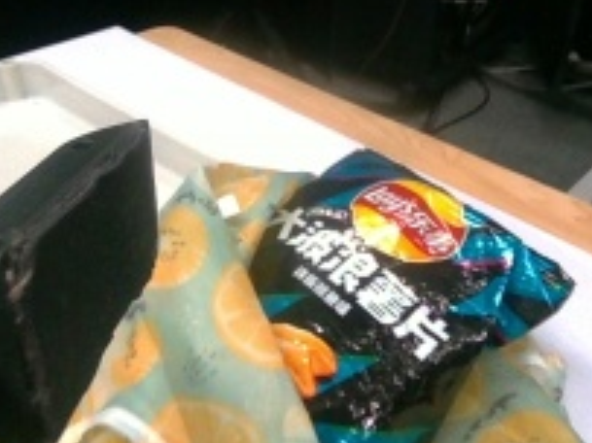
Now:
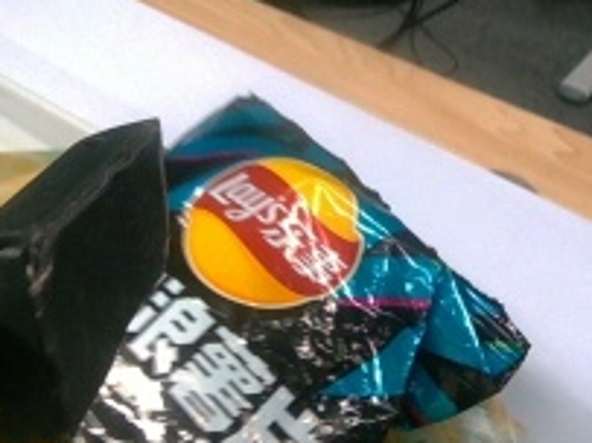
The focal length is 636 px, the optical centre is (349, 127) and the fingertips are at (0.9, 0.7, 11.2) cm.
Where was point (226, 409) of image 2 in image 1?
[392, 312]
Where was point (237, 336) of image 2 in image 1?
[394, 275]
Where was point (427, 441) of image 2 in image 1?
[502, 365]
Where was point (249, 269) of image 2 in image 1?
[398, 239]
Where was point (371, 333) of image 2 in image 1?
[475, 279]
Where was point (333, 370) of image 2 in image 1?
[454, 298]
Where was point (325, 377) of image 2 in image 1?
[449, 301]
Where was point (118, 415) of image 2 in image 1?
[327, 312]
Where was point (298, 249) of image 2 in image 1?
[427, 230]
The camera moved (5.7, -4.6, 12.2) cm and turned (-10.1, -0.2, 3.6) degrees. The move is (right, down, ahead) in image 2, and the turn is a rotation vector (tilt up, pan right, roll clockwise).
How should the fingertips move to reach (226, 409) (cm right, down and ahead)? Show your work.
Match in image 1: (392, 312)
Lens distortion: small
With the camera's turn undone = (392, 312) rotated by (10.1, 0.2, -3.6) degrees = (400, 192)
Parallax in y = 192 - 409 = -217 px
Pixels from centre = 192 - 127 = 65 px
Depth = (focal length * move down - pixels from centre * move ahead) / parallax = (636 * (-4.6) - 65 * 12.2) / (-217) = (-2925.6 - 793) / (-217) = -3718.6 / (-217) = 17.1 cm
Right of the camera = (x - centre x) * depth / focal length = (226 - 349) * 17.1 / 636 = -3.3 cm
Down from the camera = (y - centre y) * depth / focal length = (409 - 127) * 17.1 / 636 = 7.6 cm
From the fingertips = (right, down, depth) - fingertips = (-3.3, 7.6, 17.1) - (0.9, 0.7, 11.2) = (-4.2, 6.9, 5.9) cm
Would the fingertips close on that exact spot? no
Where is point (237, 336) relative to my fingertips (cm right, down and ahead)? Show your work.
Match in image 1: (394, 275)
Lens distortion: small
With the camera's turn undone = (394, 275) rotated by (10.1, 0.2, -3.6) degrees = (401, 157)
Parallax in y = 157 - 336 = -179 px
Pixels from centre = 157 - 127 = 30 px
Depth = (focal length * move down - pixels from centre * move ahead) / parallax = (636 * (-4.6) - 30 * 12.2) / (-179) = (-2925.6 - 366) / (-179) = -3291.6 / (-179) = 18.4 cm
Right of the camera = (x - centre x) * depth / focal length = (237 - 349) * 18.4 / 636 = -3.2 cm
Down from the camera = (y - centre y) * depth / focal length = (336 - 127) * 18.4 / 636 = 6.0 cm
From the fingertips = (right, down, depth) - fingertips = (-3.2, 6.0, 18.4) - (0.9, 0.7, 11.2) = (-4.1, 5.3, 7.2) cm
Would the fingertips close on that exact spot? no
